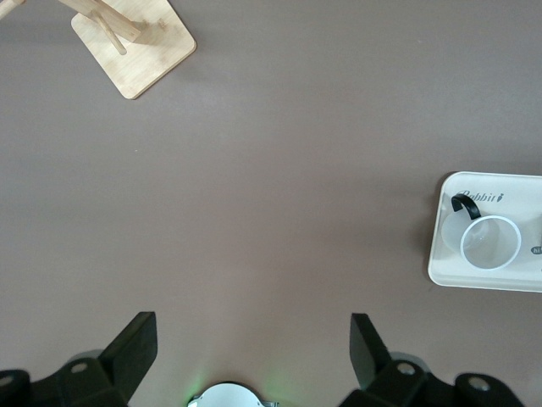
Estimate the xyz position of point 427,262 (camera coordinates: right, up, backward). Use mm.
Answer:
(297, -107, -632)

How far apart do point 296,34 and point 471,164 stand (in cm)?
38.5

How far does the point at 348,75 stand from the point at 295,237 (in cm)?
30.8

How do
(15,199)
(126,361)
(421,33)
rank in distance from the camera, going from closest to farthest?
(126,361), (421,33), (15,199)

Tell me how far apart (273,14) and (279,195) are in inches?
12.22

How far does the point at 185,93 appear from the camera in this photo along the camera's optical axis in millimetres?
587

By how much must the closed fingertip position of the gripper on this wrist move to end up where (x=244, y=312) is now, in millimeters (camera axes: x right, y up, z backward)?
(-50, -154, -510)

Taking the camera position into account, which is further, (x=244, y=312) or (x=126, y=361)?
(x=244, y=312)

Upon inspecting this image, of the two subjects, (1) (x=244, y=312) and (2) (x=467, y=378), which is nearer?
(2) (x=467, y=378)

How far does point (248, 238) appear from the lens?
2.096ft

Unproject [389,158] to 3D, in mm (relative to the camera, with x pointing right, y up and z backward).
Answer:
(210, 89, -593)

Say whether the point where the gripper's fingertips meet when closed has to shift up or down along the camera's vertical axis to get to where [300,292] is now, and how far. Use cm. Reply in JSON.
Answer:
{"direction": "down", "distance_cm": 11.0}

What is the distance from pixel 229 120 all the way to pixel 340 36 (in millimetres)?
239

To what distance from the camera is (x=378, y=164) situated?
23.49 inches

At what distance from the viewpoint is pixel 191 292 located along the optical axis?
67.0 cm

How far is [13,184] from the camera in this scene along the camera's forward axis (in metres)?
0.640

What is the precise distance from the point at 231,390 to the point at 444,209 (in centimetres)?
57.0

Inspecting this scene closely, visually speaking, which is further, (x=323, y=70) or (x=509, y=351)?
(x=509, y=351)

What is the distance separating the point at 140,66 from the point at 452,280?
27.58 inches

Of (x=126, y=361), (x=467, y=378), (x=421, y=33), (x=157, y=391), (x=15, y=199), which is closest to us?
(x=467, y=378)

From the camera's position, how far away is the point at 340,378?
697 mm

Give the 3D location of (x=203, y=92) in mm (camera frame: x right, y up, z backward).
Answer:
(-125, 204, -585)

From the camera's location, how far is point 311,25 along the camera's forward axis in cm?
55.1

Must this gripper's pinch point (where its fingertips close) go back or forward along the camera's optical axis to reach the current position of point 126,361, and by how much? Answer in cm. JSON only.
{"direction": "back", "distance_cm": 4.3}

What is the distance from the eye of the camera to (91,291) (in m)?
0.682

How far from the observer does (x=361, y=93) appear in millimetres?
571

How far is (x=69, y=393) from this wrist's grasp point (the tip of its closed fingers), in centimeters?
8.7
